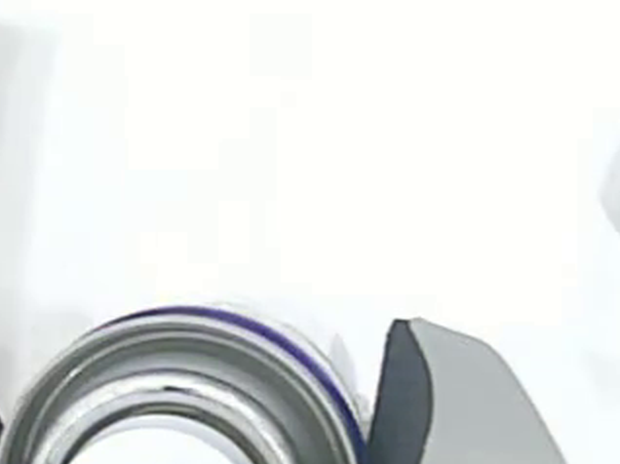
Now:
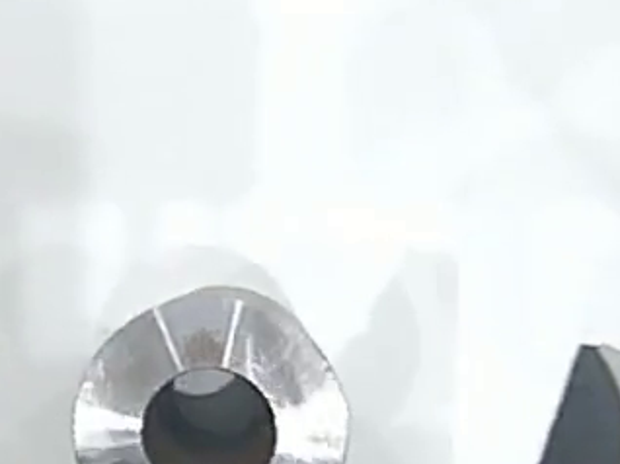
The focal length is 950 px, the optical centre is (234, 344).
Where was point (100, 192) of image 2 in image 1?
hidden
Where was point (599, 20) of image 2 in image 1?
[540, 334]
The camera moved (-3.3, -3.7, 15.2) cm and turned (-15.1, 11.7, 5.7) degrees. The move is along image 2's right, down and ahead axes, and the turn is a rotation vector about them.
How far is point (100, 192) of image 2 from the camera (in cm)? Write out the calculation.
In image 1: hidden, so can't triangulate
Estimated depth ~ 17.6 cm
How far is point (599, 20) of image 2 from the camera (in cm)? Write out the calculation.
In image 1: (540, 334)
Lens distortion: too large to triangulate
Estimated depth ~ 16.7 cm
